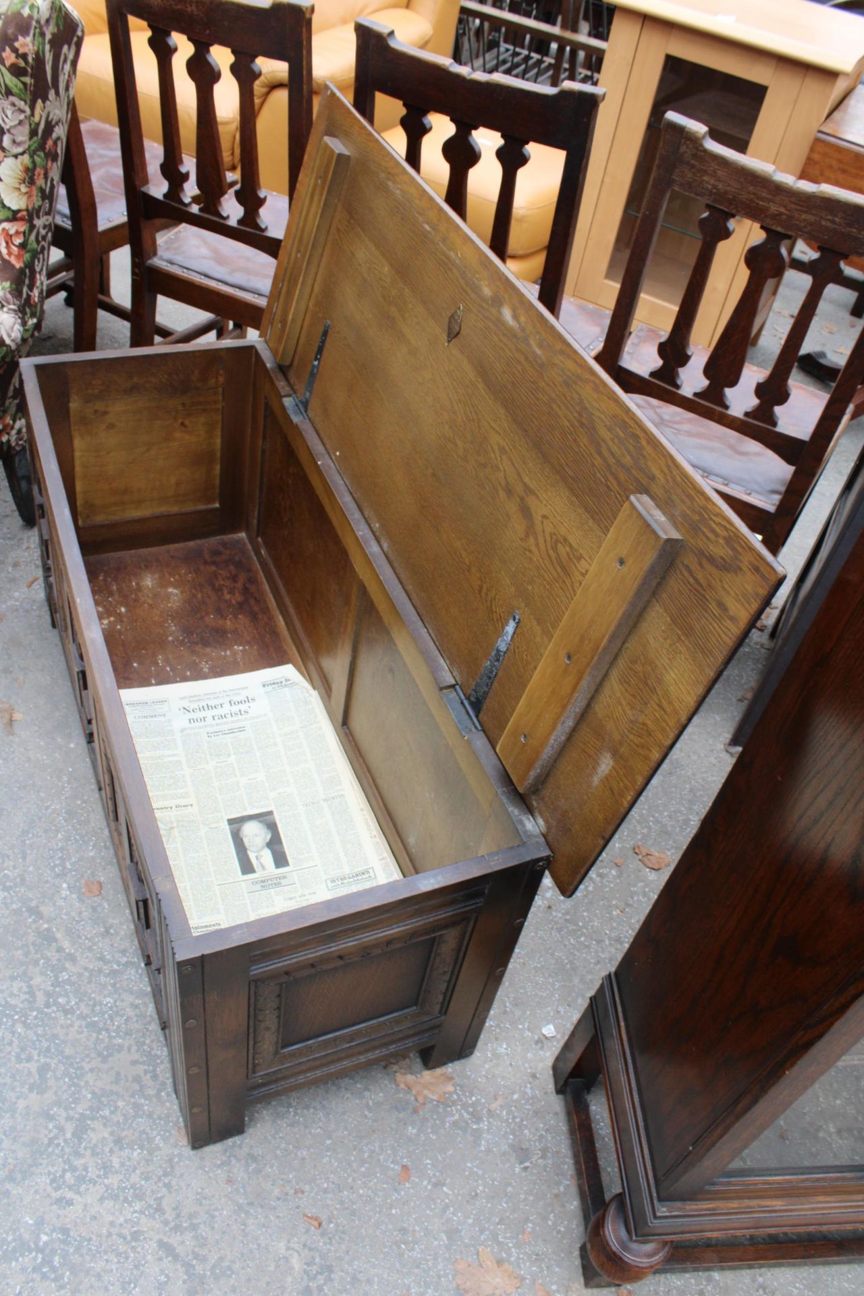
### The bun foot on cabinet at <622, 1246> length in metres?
0.10

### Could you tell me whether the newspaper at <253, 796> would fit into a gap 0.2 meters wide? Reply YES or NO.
NO

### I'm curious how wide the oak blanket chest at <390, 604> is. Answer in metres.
0.94

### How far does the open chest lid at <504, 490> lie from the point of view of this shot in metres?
1.66

